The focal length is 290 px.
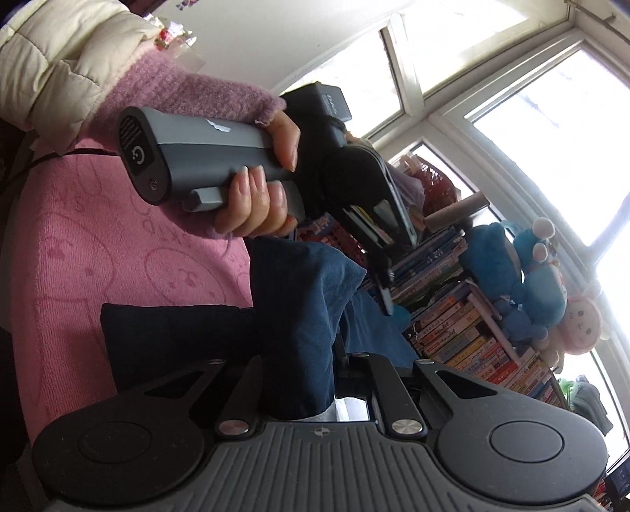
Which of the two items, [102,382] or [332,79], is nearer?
[102,382]

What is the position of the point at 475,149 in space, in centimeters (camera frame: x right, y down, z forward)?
(46.1, -36.6, 74.9)

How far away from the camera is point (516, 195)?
0.681m

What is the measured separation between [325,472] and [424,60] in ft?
3.098

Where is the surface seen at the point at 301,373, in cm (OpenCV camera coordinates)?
(-0.5, 2.5, 6.7)

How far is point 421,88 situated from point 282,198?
2.742 feet

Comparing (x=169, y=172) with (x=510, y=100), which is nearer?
(x=169, y=172)

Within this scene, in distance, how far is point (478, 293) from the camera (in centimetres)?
56.5

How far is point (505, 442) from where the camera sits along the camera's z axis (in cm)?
4.5

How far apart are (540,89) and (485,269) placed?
0.918 metres

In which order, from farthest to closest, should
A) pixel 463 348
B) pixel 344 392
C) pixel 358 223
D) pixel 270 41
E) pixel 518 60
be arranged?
pixel 518 60 > pixel 463 348 > pixel 270 41 > pixel 358 223 > pixel 344 392

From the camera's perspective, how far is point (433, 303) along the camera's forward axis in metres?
0.590

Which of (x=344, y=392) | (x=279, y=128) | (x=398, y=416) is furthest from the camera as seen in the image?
(x=279, y=128)

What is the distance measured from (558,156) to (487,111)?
30.0 cm

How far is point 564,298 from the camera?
47.5 centimetres

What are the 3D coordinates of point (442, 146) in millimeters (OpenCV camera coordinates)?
(379, -394, 820)

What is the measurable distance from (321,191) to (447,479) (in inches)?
7.13

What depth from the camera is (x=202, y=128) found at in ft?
0.405

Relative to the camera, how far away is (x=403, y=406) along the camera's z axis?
0.065 m

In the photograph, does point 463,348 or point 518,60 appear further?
point 518,60

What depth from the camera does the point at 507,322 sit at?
0.543 metres

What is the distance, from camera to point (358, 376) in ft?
0.309

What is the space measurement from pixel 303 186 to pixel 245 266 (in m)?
0.188
